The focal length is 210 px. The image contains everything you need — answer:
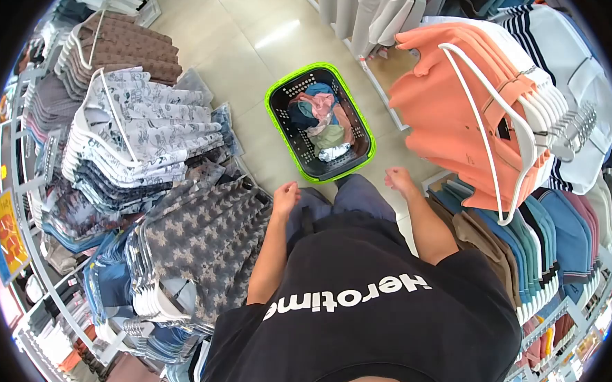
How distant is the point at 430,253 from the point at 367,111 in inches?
47.87

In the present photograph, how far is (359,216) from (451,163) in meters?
0.40

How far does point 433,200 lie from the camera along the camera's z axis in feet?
3.03

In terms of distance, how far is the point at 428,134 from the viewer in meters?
0.68

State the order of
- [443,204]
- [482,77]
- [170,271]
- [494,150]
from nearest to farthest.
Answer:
[482,77] < [494,150] < [170,271] < [443,204]

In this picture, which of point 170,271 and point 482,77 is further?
point 170,271

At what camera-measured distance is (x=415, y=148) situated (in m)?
0.88

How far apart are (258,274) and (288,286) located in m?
0.17

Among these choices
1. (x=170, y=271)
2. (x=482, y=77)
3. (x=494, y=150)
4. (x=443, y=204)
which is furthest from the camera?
(x=443, y=204)

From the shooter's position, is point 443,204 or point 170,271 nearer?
point 170,271

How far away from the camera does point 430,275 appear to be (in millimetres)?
253

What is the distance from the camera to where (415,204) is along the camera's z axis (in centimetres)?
51.1

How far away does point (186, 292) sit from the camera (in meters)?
0.46

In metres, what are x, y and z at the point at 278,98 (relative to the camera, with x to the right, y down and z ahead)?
(-0.135, -0.453, 0.954)

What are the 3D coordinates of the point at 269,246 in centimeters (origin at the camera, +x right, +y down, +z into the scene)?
(-8.9, 13.4, 50.2)

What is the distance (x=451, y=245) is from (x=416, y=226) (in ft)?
0.36

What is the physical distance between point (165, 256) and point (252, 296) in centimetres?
27.7

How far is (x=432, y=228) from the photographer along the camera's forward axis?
0.42 metres

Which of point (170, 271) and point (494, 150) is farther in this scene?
point (170, 271)

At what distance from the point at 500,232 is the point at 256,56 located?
166.8cm

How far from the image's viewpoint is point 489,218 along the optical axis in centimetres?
45.6

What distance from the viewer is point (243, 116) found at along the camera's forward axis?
1419 mm

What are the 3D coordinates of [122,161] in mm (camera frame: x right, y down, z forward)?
(-508, -91, 418)
